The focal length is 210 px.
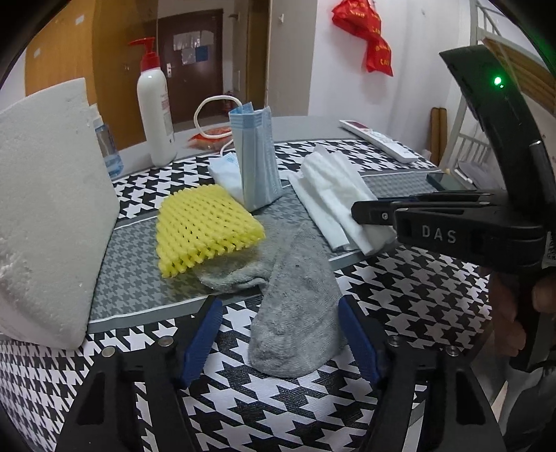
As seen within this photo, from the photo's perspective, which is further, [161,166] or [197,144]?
[197,144]

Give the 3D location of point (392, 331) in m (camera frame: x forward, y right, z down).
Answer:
(0.121, 0.076, 0.060)

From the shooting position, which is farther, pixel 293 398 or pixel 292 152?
pixel 292 152

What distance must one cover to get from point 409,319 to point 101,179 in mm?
295

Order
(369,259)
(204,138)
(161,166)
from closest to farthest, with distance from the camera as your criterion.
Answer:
(369,259)
(161,166)
(204,138)

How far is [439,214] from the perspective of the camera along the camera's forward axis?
0.073m

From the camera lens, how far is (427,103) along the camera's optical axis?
4.258 ft

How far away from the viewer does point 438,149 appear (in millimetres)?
1594

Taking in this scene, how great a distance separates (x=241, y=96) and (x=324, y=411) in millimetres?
3211

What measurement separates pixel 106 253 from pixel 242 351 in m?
0.157

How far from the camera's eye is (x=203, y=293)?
13.7 cm

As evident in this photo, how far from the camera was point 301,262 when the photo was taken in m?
0.142

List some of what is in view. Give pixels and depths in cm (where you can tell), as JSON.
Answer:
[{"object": "white foam box", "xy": [45, 216]}, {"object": "yellow foam net", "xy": [205, 226]}, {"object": "grey sock", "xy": [295, 306], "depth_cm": 12.1}]

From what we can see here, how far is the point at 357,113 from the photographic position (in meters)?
1.240

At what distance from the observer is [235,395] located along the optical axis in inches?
3.68

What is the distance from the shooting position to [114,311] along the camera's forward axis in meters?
0.117

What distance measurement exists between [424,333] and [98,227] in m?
0.283

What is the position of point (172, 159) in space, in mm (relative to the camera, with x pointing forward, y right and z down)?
(271, -159, -122)
